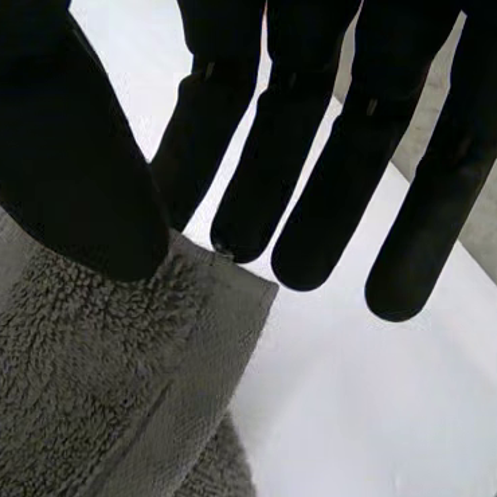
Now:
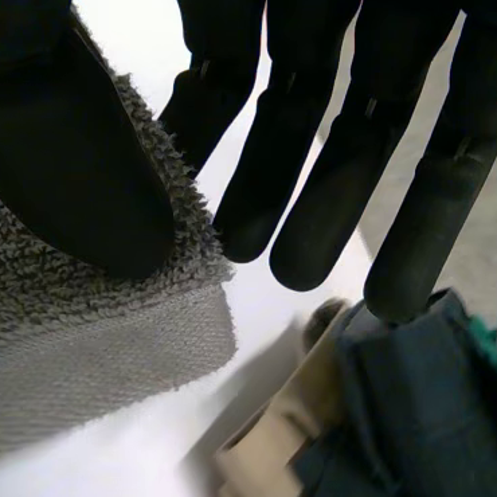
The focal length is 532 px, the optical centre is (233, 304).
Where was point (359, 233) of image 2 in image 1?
out of view
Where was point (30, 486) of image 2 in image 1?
out of view
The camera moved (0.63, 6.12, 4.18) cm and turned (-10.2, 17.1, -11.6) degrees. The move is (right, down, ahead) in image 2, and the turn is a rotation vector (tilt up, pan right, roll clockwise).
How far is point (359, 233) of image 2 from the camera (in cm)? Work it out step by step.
Match in image 1: out of view, so can't triangulate
Depth by eye ≈ 59.7 cm
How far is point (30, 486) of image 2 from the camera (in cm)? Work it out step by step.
Match in image 1: out of view, so can't triangulate
Depth by eye ≈ 16.6 cm
